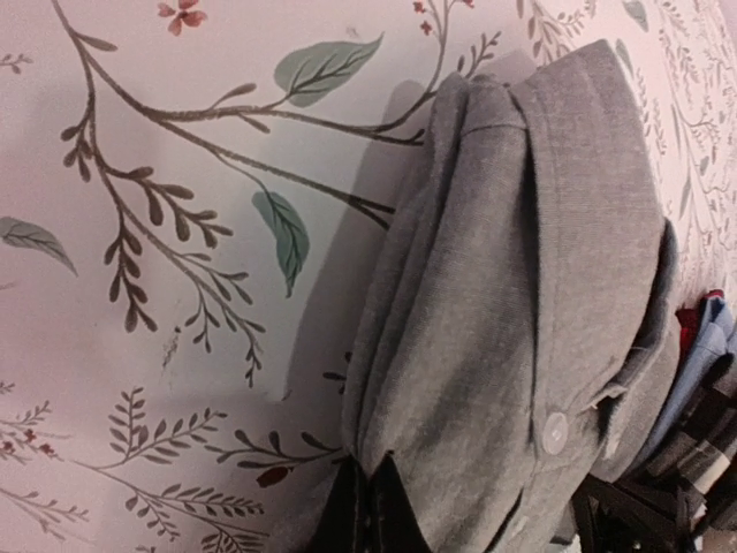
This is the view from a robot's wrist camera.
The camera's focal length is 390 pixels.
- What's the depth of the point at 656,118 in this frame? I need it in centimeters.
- approx. 16.9 centimeters
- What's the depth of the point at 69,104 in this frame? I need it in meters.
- approx. 0.066 meters
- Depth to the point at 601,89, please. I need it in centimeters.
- approx. 9.6 centimeters
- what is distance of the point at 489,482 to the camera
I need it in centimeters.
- approx. 10.3 centimeters
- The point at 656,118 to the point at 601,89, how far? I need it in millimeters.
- approx. 124 millimeters
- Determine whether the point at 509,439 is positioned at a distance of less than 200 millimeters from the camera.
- yes
